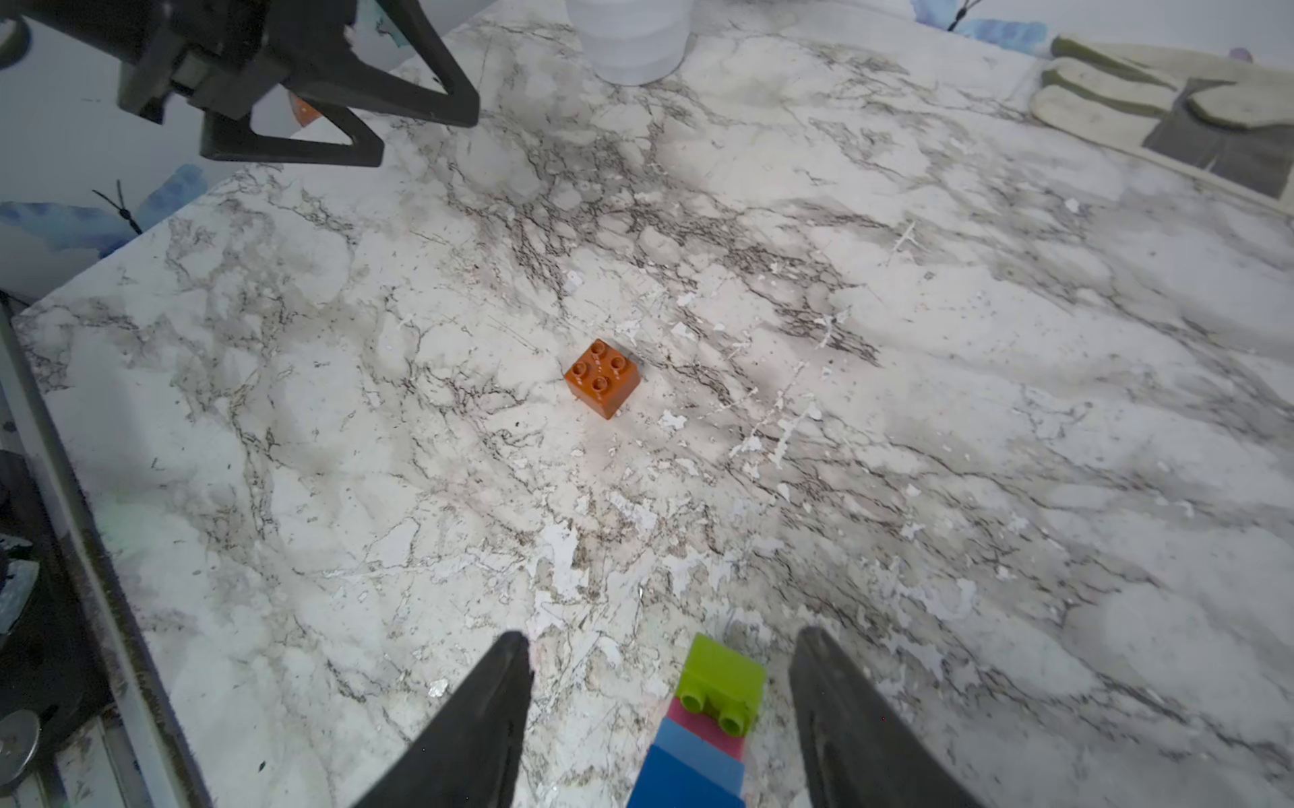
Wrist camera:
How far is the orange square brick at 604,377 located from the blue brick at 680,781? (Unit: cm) 17.5 centimeters
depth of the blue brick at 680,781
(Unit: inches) 5.4 inches
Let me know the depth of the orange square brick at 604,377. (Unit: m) 0.260 meters
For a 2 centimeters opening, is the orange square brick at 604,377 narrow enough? nope
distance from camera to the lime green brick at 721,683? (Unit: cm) 17.9 centimeters
